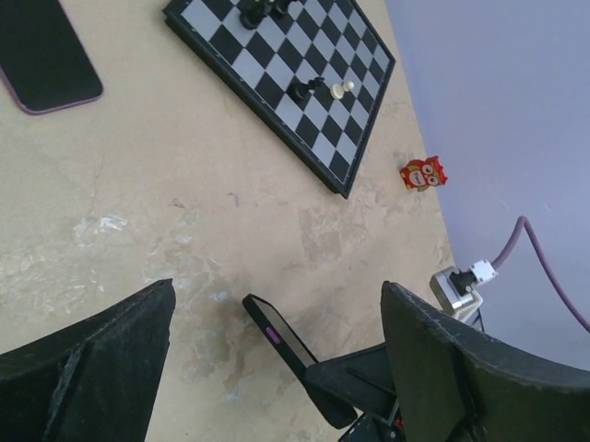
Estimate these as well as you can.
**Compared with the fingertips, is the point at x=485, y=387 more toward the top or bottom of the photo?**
bottom

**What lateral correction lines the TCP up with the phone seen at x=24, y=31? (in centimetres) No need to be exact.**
left 21 cm

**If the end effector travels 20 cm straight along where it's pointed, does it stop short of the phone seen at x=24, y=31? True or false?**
true

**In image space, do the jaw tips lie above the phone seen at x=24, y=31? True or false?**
false

